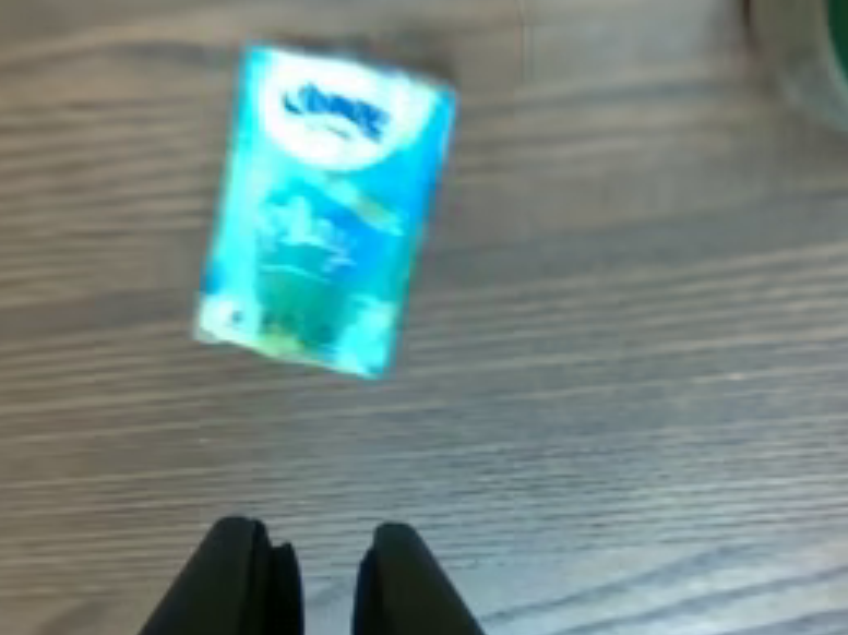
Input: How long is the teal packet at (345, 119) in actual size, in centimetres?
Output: ~7.4 centimetres
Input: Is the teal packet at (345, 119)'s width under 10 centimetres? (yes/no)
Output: yes
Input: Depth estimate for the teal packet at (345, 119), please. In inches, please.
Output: ~9.9 inches
